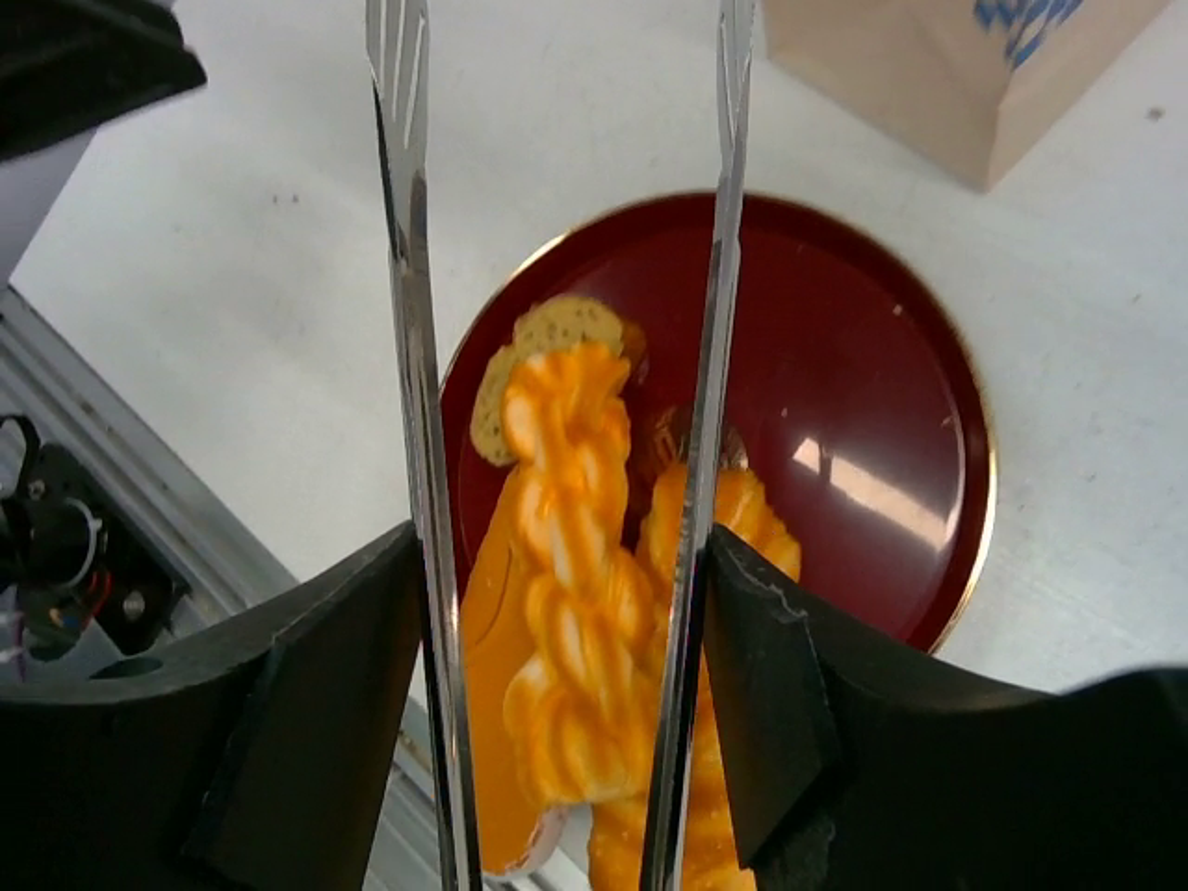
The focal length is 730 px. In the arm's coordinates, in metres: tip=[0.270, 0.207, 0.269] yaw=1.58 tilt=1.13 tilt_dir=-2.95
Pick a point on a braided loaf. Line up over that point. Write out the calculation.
Braided loaf: at (576, 576)
Going straight down, the gripper lands at: (751, 585)
Gap right in the picture ≈ -0.066 m
Gap up in the picture ≈ 0.001 m
Picture right, in the arm's axes = (cos(yaw), sin(yaw)) = (cos(1.58), sin(1.58)) = (-0.009, 1.000)
Picture up, in the arm's axes = (-sin(yaw), cos(yaw)) = (-1.000, -0.009)
Move = gap right · picture right + gap up · picture up = -0.066 · (-0.009, 1.000) + 0.001 · (-1.000, -0.009) = (0.000, -0.066) m
Goal = tip + move = (0.270, 0.207) + (0.000, -0.066) = (0.270, 0.141) m
Distance to move = √(0.000² + (-0.066)²) = 0.066 m
Lined up before moving (within 0.02 m)? 0.066 ≥ 0.02, so no
